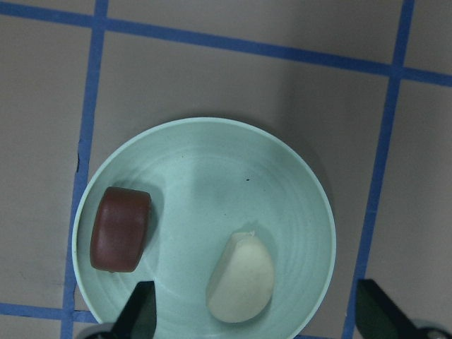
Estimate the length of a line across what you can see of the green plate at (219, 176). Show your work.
Actual span ≈ 19.6 cm
Edges: (73, 228), (334, 228)
Apparent span = 334 - 73 = 261 px
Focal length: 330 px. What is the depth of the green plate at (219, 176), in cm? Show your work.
Distance from the camera = focal length × actual span / apparent span = 330 × 19.6 / 261 = 24.8 cm
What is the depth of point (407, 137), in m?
0.273
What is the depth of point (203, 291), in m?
0.274
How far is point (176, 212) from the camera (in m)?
0.267
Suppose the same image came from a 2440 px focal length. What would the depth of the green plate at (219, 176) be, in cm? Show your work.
Distance from the camera = focal length × actual span / apparent span = 2440 × 19.6 / 261 = 183.2 cm
